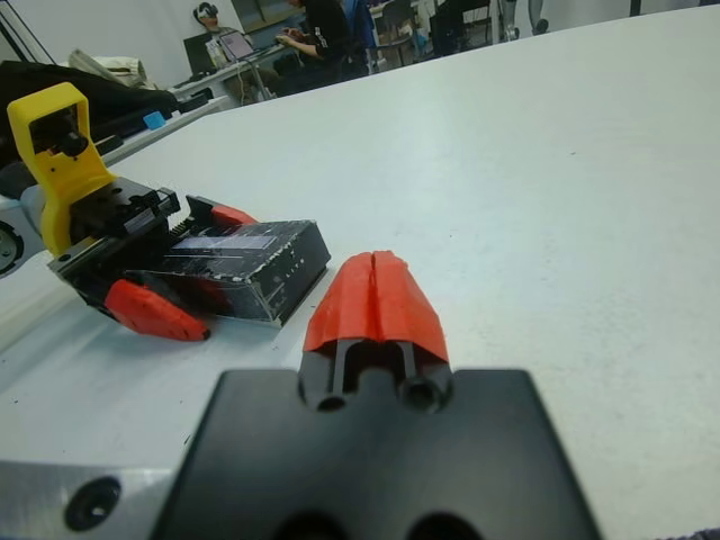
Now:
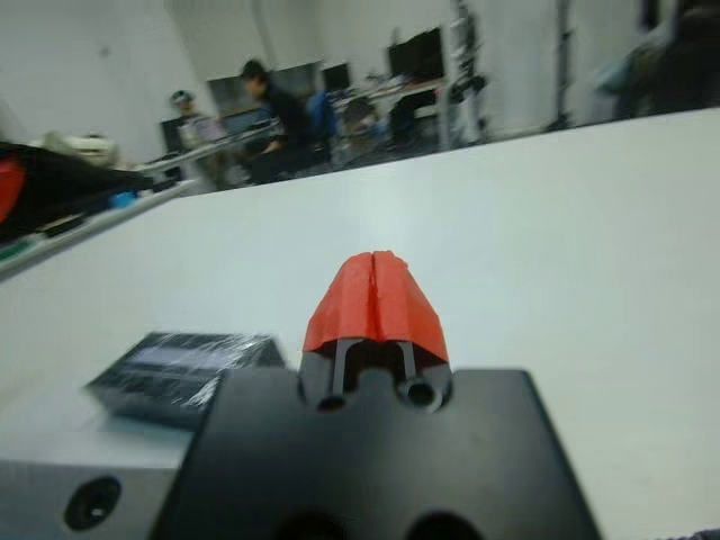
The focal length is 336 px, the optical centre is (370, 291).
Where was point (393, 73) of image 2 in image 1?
out of view
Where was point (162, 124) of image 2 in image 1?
[187, 41]
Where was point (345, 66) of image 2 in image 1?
out of view
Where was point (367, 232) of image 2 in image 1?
[403, 134]
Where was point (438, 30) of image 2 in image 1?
out of view
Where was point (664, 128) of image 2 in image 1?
out of view
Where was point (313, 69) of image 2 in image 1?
out of view
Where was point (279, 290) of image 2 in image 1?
[308, 195]
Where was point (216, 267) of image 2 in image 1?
[245, 176]
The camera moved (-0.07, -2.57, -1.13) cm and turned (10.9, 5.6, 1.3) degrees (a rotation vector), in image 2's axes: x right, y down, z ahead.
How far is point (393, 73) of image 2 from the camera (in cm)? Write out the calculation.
Match in image 1: out of view, so can't triangulate
Depth by eye ≈ 307.9 cm
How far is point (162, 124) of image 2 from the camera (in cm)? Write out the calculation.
Match in image 1: (187, 41)
Lens distortion: small
Corrected for the turn = (187, 41) rotated by (-10.9, -5.6, -1.3) degrees = (161, 122)
Parallax in y = 122 - 124 = -2 px, too small to triangulate
Depth by eye ≈ 278.6 cm
